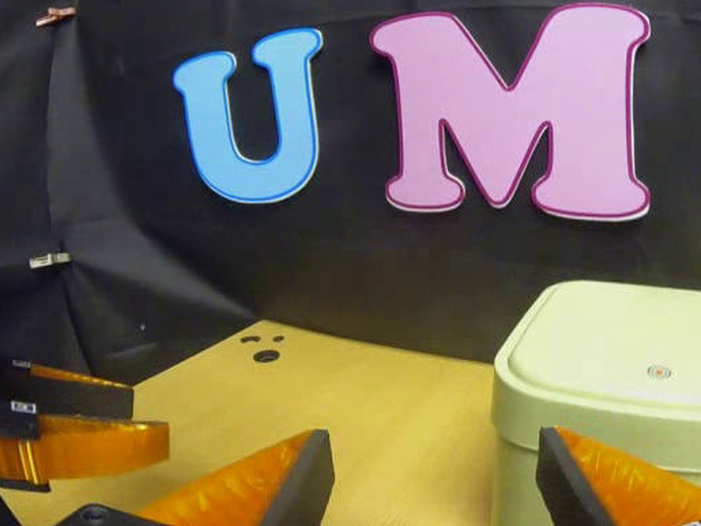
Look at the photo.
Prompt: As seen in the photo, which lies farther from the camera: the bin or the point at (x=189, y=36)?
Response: The point at (x=189, y=36).

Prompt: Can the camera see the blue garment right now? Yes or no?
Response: No.

